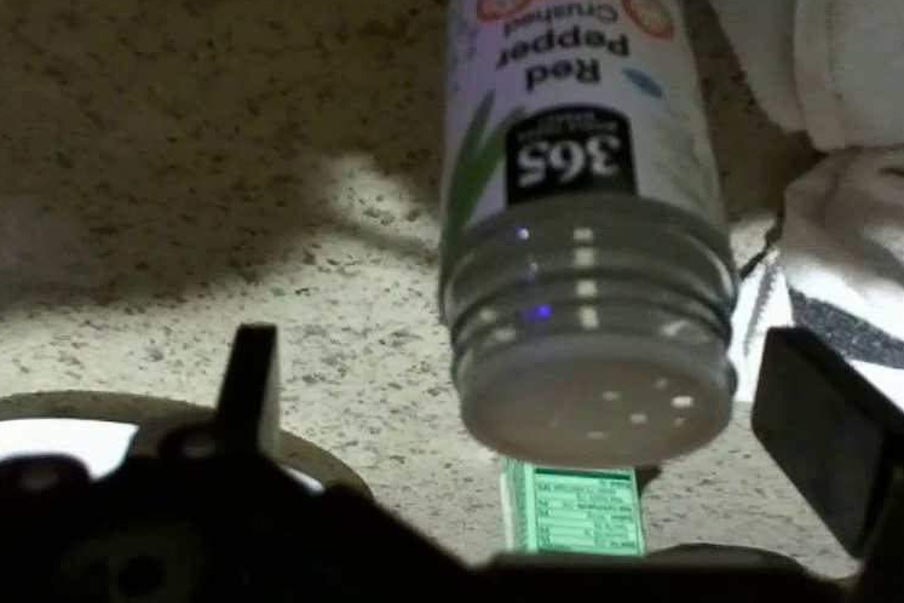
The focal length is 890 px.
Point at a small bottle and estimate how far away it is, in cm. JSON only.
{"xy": [591, 281], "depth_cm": 12.6}
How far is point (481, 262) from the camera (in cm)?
13.6
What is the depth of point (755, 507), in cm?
43.5
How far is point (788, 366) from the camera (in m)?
0.147
